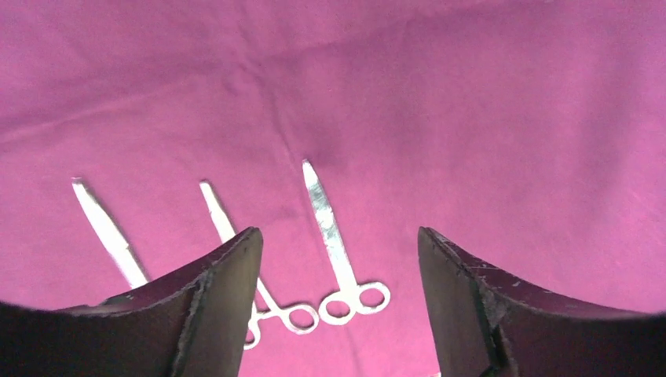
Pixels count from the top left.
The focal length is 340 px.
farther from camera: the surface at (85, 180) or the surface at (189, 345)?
The surface at (85, 180).

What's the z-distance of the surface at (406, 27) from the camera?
Approximately 18.3 centimetres.

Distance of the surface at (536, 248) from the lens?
Approximately 25.9 centimetres.

